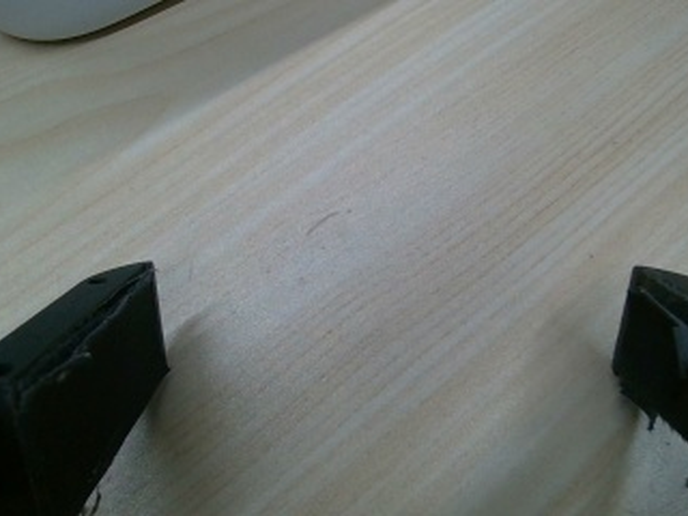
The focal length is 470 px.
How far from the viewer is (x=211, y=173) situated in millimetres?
120

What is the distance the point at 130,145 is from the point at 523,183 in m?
0.10

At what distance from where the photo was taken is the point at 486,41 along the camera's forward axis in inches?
5.51

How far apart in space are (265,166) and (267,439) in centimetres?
6.6

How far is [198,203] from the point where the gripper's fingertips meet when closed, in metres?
0.05

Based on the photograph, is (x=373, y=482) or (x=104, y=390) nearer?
(x=104, y=390)

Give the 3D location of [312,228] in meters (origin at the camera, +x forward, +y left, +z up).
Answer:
(0.112, 0.007, 0.007)

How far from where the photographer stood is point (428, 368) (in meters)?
0.10

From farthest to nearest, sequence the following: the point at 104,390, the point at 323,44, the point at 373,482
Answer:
the point at 323,44
the point at 373,482
the point at 104,390

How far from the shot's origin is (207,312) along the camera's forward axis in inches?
4.06

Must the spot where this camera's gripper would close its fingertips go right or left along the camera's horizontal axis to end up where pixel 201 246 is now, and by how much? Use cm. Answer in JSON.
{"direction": "left", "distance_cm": 4.4}

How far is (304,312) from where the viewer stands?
0.10 metres

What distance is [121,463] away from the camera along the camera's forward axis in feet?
0.30

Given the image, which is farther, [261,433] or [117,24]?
[117,24]

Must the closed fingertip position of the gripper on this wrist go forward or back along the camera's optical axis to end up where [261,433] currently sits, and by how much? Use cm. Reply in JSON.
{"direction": "back", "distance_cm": 2.1}

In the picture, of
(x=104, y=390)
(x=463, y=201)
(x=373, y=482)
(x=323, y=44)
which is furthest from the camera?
(x=323, y=44)

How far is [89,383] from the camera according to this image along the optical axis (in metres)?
0.06

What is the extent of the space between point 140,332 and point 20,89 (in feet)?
0.33

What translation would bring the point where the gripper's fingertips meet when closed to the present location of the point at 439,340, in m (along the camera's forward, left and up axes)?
(-0.013, -0.010, -0.010)

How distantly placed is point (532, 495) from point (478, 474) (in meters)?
0.01

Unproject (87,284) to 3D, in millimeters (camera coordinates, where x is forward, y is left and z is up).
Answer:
(75, 42, -4)

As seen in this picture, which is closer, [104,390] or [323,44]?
[104,390]

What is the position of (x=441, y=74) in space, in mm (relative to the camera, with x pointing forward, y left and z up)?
(134, -28, 53)

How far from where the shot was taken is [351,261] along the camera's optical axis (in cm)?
10.8

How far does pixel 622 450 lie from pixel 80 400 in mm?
96

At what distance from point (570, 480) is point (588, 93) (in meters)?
0.10

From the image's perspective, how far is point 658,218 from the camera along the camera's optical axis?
0.11 metres
